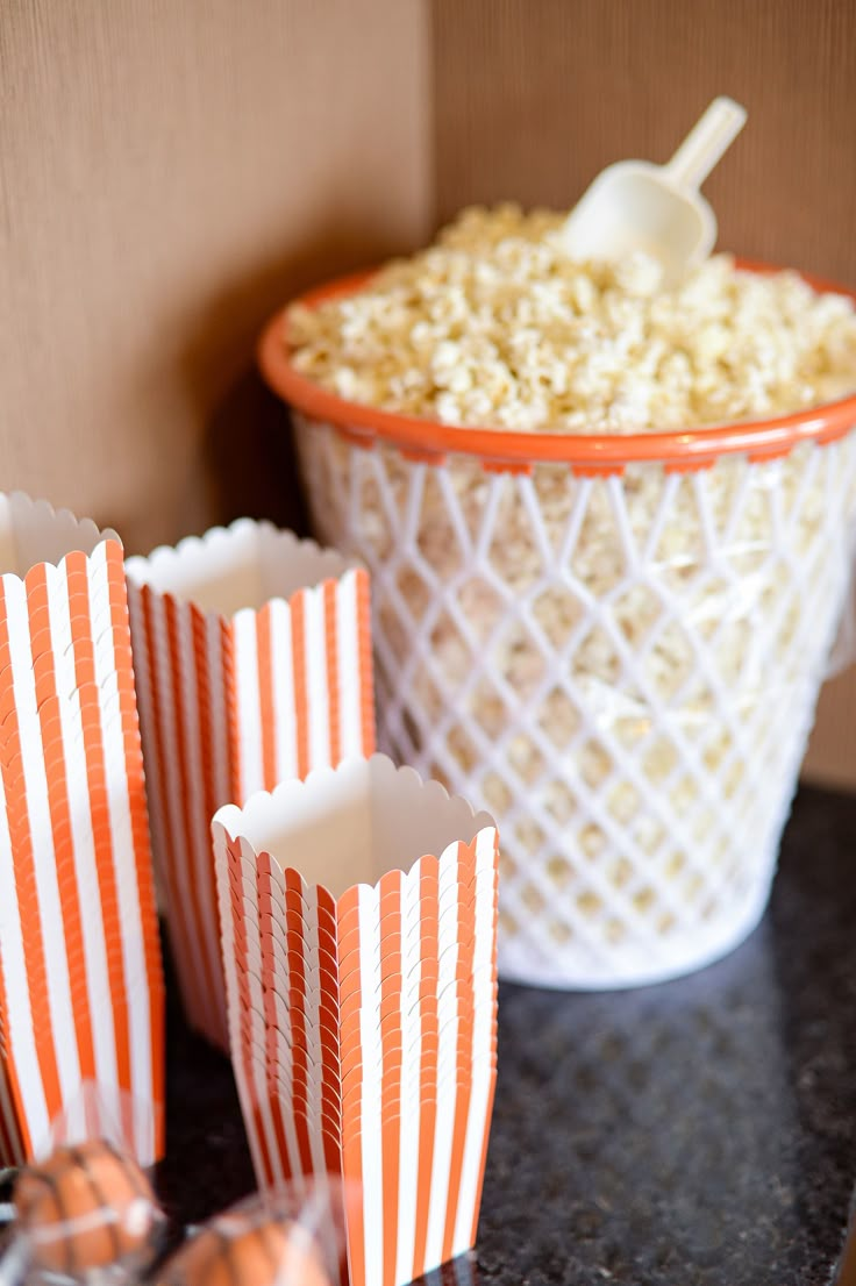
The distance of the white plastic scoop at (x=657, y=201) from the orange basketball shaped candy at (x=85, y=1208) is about 49.8 cm.
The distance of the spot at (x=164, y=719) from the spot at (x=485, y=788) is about 14.5 cm.
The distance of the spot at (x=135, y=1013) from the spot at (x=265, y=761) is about 11.0 cm.
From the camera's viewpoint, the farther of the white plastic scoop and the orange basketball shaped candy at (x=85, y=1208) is the white plastic scoop.
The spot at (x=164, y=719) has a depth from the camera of 86.3 cm.
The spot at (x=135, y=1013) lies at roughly 82.5 cm from the camera.
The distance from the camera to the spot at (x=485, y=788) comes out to 91.6 cm.
